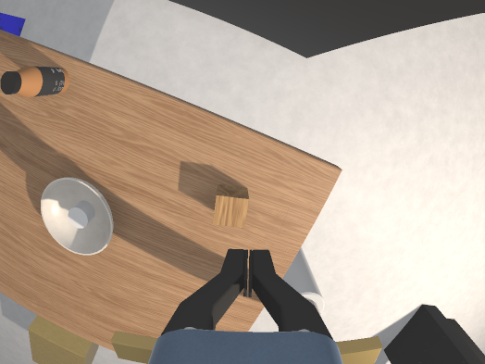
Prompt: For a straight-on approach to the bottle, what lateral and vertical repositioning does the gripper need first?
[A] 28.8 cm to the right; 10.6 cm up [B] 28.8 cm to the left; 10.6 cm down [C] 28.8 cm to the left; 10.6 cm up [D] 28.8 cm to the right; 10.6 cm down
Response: C

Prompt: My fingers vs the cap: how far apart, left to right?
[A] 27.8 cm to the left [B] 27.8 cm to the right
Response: A

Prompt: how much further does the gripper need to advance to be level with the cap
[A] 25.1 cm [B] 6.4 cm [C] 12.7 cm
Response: A

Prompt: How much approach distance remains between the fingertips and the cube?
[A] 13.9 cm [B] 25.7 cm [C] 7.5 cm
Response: B

